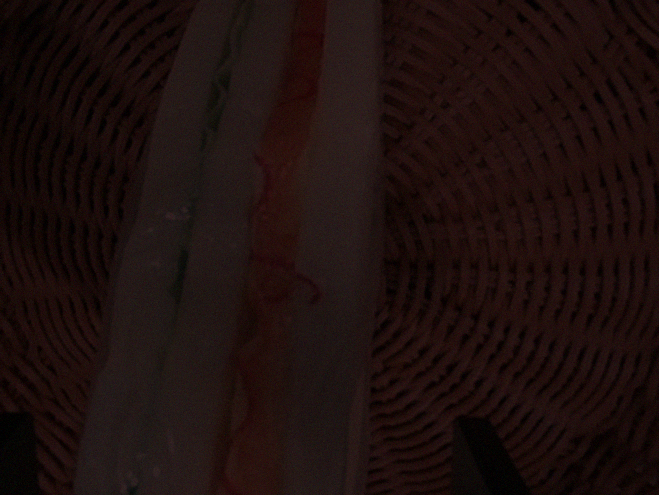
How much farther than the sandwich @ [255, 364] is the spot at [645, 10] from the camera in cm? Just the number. 4.8
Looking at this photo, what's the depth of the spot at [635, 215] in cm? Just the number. 20.0
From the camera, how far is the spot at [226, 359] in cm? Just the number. 13.1
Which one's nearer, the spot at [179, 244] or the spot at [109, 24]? spot at [179, 244]
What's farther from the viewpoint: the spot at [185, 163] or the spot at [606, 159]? spot at [606, 159]
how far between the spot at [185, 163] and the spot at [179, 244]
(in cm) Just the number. 2.0
